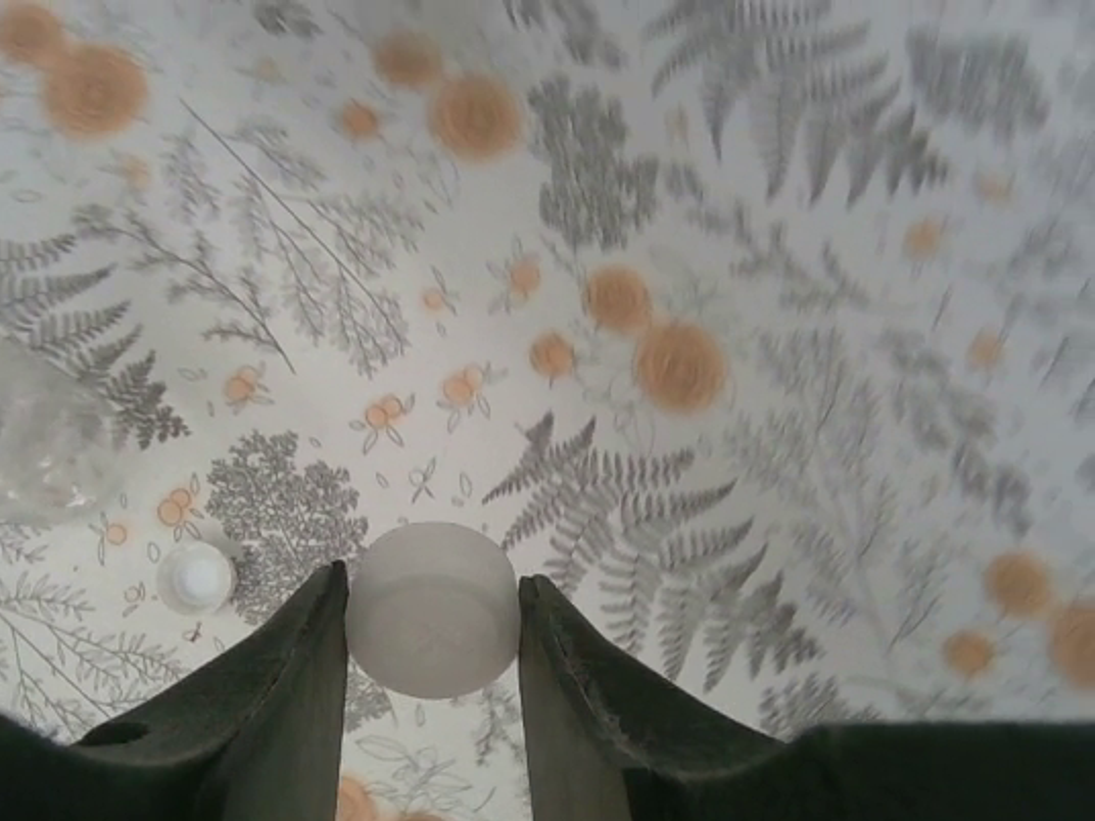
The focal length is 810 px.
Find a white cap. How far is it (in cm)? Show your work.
Position in the image: (430, 607)
Opposite edges: (427, 697), (439, 524)
Size in pixels = √((439 − 427)² + (697 − 524)²) = 173 px
Physical size ≈ 3.1 cm
Depth = focal length × physical size ÷ size in pixels = 810 × 3.1 ÷ 173 = 14.5 cm
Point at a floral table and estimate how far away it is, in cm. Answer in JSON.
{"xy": [807, 248], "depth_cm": 36.4}
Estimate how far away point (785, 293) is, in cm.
36.1
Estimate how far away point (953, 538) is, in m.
0.351
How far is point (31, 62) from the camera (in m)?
0.361
